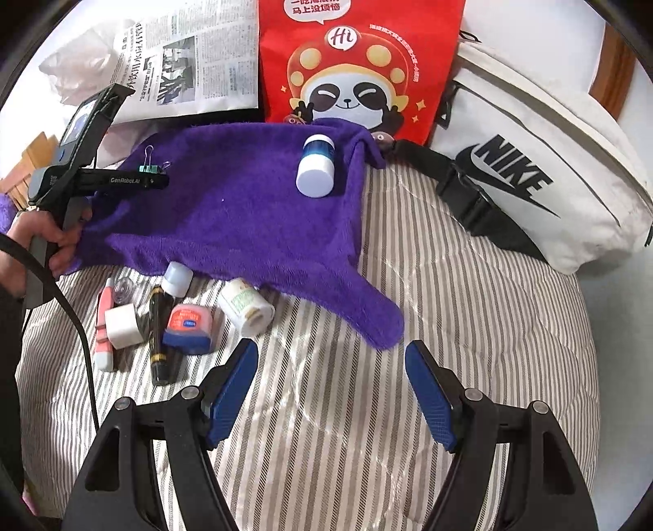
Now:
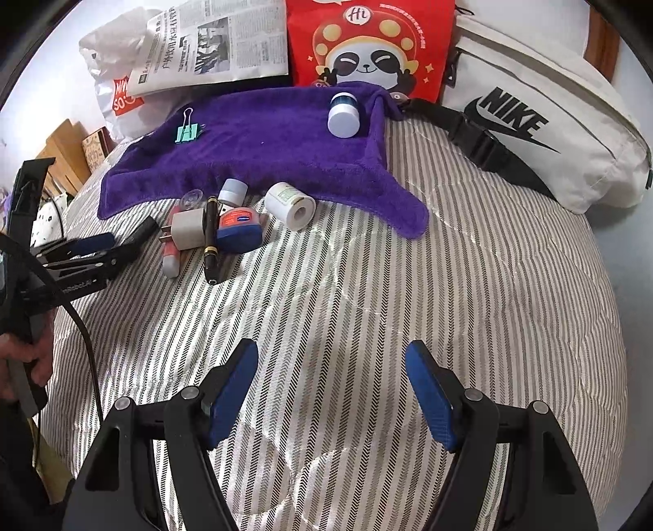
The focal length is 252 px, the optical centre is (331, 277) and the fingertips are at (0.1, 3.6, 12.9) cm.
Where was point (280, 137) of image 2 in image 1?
[244, 193]
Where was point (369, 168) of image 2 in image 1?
[338, 272]
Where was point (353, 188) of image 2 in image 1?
[318, 288]
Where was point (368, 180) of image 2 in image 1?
[336, 283]
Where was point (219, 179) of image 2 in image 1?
[170, 260]
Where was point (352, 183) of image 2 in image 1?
[317, 284]
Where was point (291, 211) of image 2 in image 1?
[246, 323]
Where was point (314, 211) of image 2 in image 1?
[274, 314]
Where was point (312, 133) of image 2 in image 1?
[280, 190]
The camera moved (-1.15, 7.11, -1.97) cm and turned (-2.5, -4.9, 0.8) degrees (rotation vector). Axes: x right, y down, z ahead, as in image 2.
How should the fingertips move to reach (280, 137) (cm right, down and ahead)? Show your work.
Match in image 1: (244, 193)
Lens distortion: too large to triangulate
Depth ≈ 26.5 cm
Right of the camera ≈ -6.2 cm
Down from the camera ≈ -16.9 cm
From the fingertips = (right, down, depth) - fingertips = (-6.2, -16.9, 26.5) - (0.1, 3.6, 12.9) = (-6.3, -20.5, 13.6) cm
Between the fingers? no
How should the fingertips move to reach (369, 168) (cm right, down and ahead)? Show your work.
Match in image 1: (338, 272)
Lens distortion: too large to triangulate
Depth ≈ 17.6 cm
Right of the camera ≈ 2.9 cm
Down from the camera ≈ -8.2 cm
From the fingertips = (right, down, depth) - fingertips = (2.9, -8.2, 17.6) - (0.1, 3.6, 12.9) = (2.8, -11.8, 4.7) cm
Between the fingers? no
